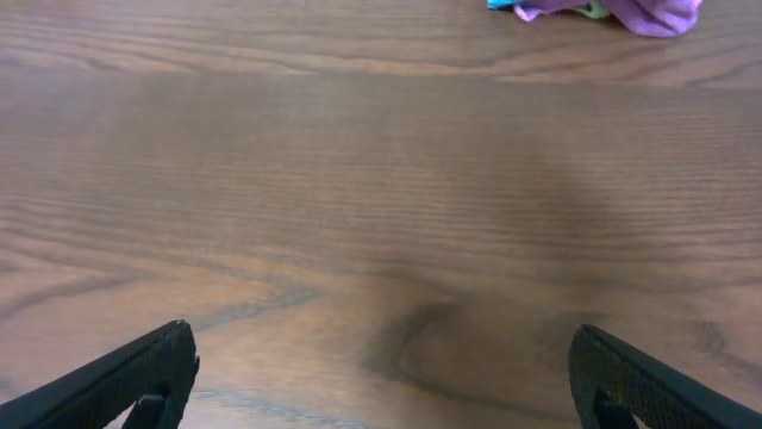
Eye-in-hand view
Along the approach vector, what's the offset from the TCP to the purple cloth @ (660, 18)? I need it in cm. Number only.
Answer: 26.0
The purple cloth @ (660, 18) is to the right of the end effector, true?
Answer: yes
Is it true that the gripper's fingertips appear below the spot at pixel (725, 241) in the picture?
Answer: yes
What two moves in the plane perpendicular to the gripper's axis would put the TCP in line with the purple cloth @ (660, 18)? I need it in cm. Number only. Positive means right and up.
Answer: (21.6, 8.5)
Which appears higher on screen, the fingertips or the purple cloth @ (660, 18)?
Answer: the purple cloth @ (660, 18)
